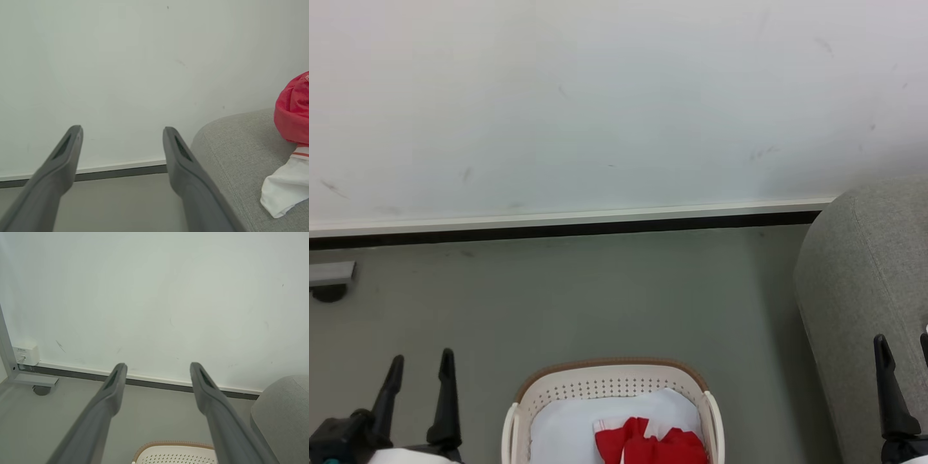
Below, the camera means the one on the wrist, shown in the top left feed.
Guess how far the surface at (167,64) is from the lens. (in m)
0.660 m
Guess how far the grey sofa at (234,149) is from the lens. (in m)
0.384 m
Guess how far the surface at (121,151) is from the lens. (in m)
0.787 m
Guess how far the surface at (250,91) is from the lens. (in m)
0.712 m
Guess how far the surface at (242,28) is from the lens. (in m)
0.628 m
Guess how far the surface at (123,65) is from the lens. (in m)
0.652 m
